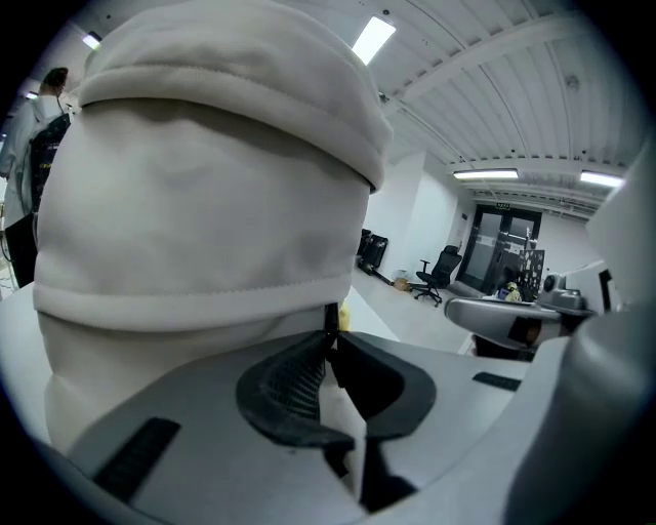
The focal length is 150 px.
Input: closest to cam between the beige bag at pixel 205,205 and the spot at pixel 404,163?
(A) the spot at pixel 404,163 (B) the beige bag at pixel 205,205
Output: (B) the beige bag at pixel 205,205
Input: Camera-to-spot at pixel 359,210 range?
(A) 7.4 centimeters (B) 12.5 centimeters
Output: (B) 12.5 centimeters
Input: Of the spot at pixel 411,209 and the spot at pixel 241,268, which has the smaller depth?
(A) the spot at pixel 241,268 (B) the spot at pixel 411,209
Output: (A) the spot at pixel 241,268
Input: distance camera the spot at pixel 249,142
(A) 8.4 centimeters (B) 16.2 centimeters (C) 31.4 centimeters (D) 60.7 centimeters
Output: (A) 8.4 centimeters
Input: What is the depth value of the spot at pixel 300,146?
(A) 9.8 centimeters (B) 66.2 centimeters (C) 35.0 centimeters (D) 18.6 centimeters
Output: (A) 9.8 centimeters
Input: For the log: distance between the beige bag at pixel 205,205 and the spot at pixel 404,163?
(A) 384.5 centimeters (B) 220.3 centimeters
Output: (A) 384.5 centimeters
